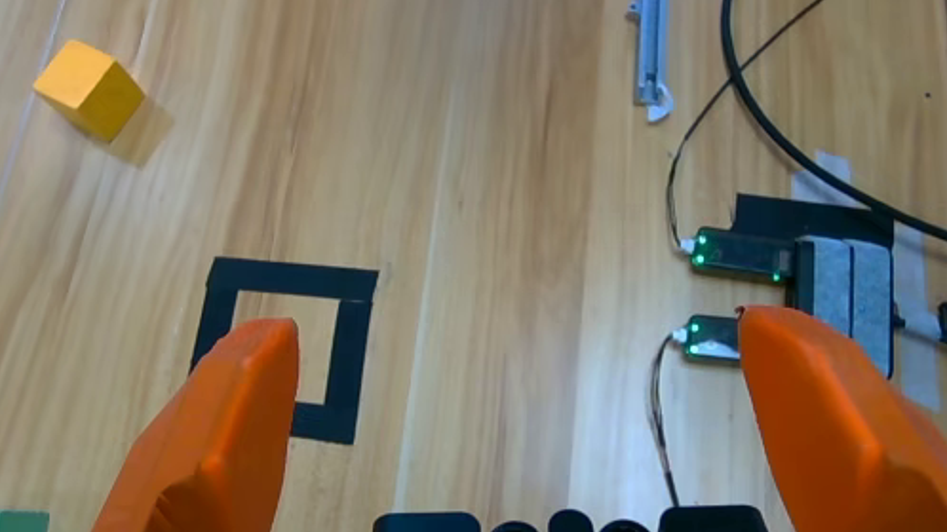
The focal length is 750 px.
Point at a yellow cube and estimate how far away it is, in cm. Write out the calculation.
Position in the image: (84, 82)
Opposite edges: (67, 116), (115, 62)
Size in the image = √((115 - 67)² + (116 - 62)²) = 72 px
Real size ≈ 4.4 cm
Distance = focal length · real size / size in the image = 750 · 4.4 / 72 = 45.8 cm
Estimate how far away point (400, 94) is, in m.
0.475
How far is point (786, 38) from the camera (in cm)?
46.3
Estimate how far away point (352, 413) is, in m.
0.415
